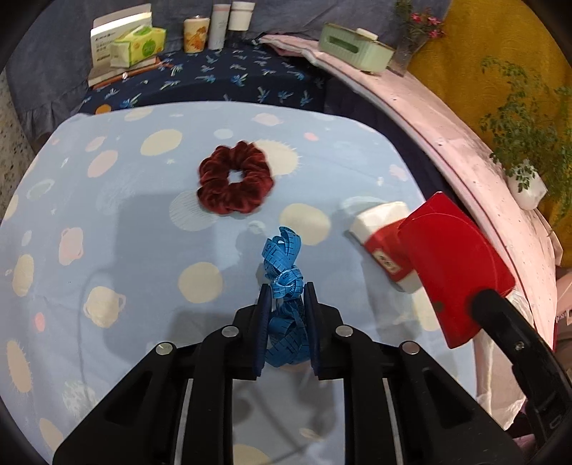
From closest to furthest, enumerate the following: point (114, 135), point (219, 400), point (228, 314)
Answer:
point (219, 400)
point (228, 314)
point (114, 135)

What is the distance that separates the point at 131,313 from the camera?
0.126 m

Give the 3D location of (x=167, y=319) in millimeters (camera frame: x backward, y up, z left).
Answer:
(-133, -63, 86)

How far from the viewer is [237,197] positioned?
17.7 centimetres

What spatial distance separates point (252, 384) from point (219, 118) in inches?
11.86

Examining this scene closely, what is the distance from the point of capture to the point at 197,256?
164 millimetres

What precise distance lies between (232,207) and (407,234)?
0.137m

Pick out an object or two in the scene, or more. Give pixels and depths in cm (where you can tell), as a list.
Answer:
- blue patterned tablecloth (107, 222): 15.5 cm
- tissue pack (138, 41)
- crumpled blue measuring tape (284, 272): 11.7 cm
- dark red velvet scrunchie (234, 182)

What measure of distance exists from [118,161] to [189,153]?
92 millimetres

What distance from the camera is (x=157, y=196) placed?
181 mm

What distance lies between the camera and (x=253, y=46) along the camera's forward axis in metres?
0.621

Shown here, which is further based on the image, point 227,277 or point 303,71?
point 303,71

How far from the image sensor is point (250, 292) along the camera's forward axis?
0.160 meters

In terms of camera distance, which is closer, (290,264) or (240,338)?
(240,338)

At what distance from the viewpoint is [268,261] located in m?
0.121

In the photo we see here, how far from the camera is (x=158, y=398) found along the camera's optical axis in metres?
0.041

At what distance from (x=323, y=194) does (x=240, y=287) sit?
0.129m

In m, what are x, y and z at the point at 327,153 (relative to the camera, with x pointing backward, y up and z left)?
(-0.268, 0.101, -0.052)
